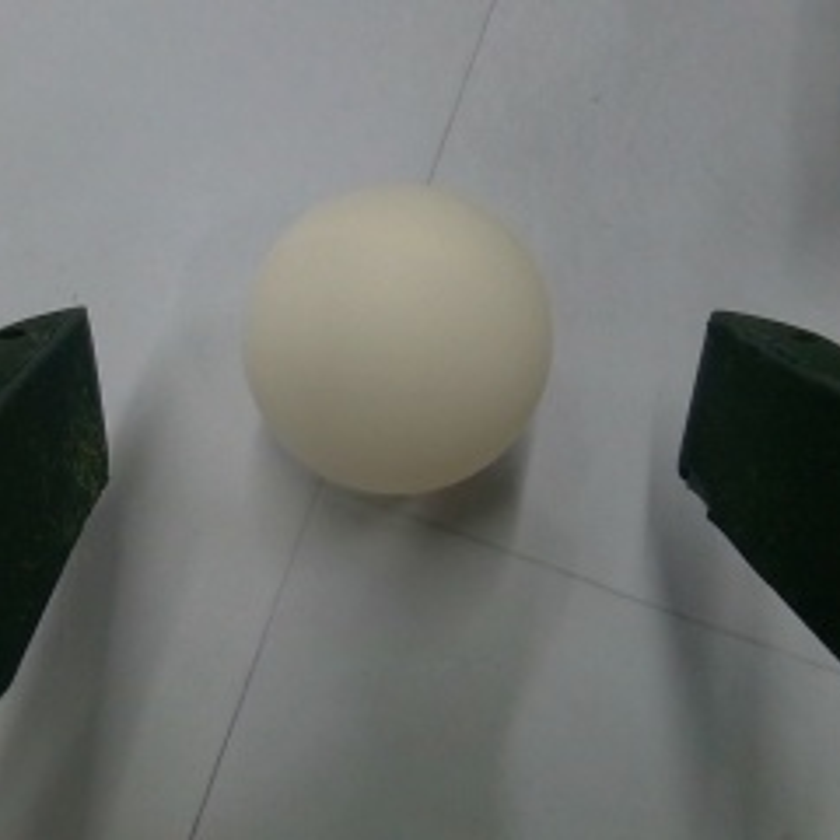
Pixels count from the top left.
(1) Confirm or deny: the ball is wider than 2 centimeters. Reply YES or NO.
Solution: YES
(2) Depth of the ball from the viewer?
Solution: 8.2 centimeters
